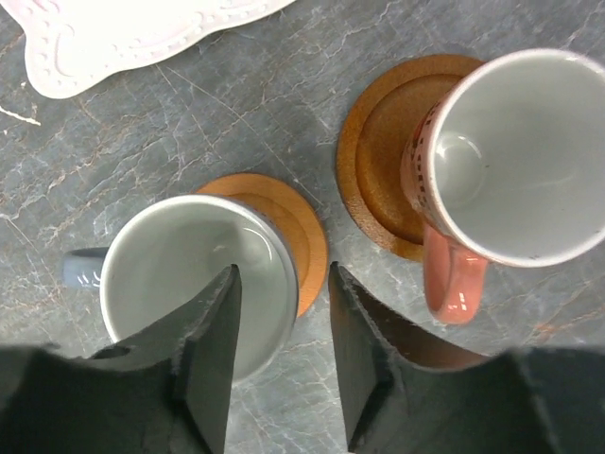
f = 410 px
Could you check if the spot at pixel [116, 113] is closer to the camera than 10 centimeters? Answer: no
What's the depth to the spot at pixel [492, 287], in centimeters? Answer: 23.3 centimeters
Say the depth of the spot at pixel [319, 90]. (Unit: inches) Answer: 8.9 inches
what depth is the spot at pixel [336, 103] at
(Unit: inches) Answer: 8.9 inches
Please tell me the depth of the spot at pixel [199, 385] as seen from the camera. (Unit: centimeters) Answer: 7.7 centimeters
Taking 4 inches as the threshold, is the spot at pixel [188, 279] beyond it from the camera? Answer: yes
